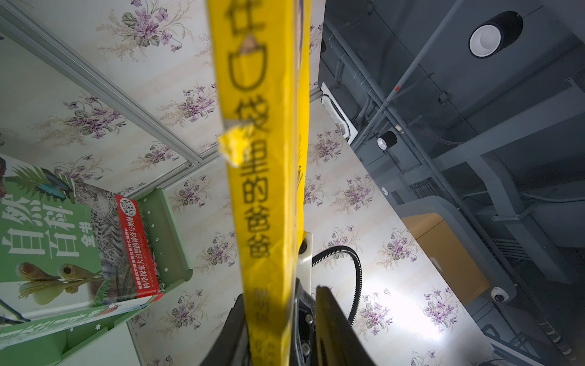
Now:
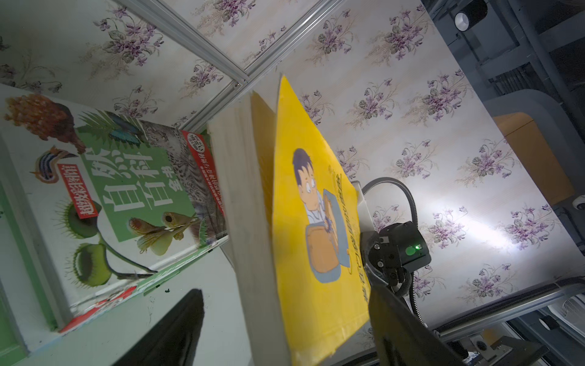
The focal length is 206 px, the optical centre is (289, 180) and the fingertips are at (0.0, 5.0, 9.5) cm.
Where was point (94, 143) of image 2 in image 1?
[17, 191]
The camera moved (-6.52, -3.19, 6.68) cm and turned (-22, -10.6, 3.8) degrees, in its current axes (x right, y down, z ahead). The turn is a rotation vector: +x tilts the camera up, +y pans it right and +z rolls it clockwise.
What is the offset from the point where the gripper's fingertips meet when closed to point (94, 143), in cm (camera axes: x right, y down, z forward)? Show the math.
Same point in image 1: (17, 191)
Lens distortion: small, but non-square pixels can throw off triangulation
Depth ≈ 19.9 cm
Right of the camera ≈ -18.9 cm
Down from the camera ≈ -3.4 cm
From the fingertips = (right, down, depth) - fingertips = (-18.9, -3.4, 19.9) - (0.0, 5.0, 9.5) = (-18.9, -8.4, 10.4) cm
Between the fingers? no
